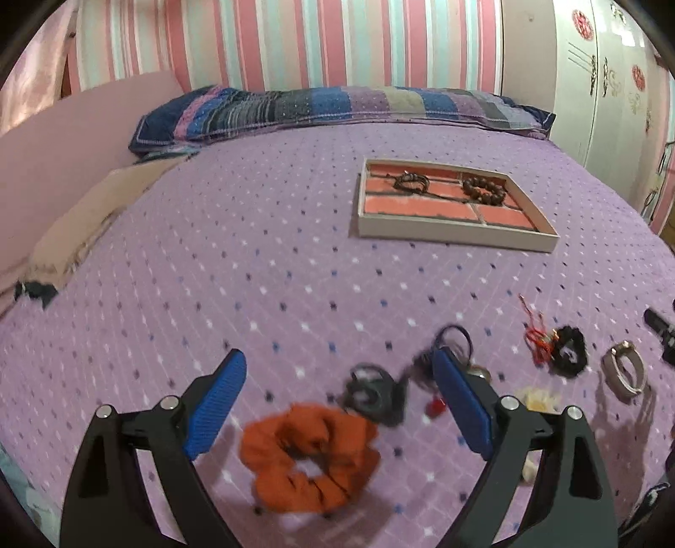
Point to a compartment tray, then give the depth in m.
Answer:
(456, 232), 0.333 m

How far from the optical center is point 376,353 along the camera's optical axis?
232mm

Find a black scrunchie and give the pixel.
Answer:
(570,352)

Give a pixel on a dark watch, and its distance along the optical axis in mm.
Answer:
(373, 394), 173 mm

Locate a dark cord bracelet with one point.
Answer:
(411, 182)

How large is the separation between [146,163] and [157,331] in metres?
0.893

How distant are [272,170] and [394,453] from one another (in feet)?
2.053

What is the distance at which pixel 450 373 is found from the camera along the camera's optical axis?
0.094 metres

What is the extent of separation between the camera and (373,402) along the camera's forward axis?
6.66 inches

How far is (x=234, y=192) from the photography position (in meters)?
0.518

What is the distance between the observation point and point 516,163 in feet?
2.007

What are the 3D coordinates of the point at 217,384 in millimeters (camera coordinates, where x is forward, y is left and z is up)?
(85, 46, -41)

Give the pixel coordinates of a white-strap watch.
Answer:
(625, 373)

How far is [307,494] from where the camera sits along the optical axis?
0.127 metres

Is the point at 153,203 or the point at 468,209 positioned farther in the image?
the point at 153,203

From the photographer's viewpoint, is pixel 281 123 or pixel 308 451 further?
pixel 281 123

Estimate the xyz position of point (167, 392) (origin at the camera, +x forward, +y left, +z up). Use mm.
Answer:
(198, 169, -115)

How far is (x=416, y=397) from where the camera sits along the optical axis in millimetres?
197

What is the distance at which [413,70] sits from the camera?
1248mm

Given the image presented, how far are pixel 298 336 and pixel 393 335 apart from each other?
3.66 inches

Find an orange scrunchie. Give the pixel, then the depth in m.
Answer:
(310, 458), 0.162 m

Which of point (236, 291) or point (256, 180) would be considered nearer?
point (236, 291)

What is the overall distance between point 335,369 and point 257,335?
0.087 meters
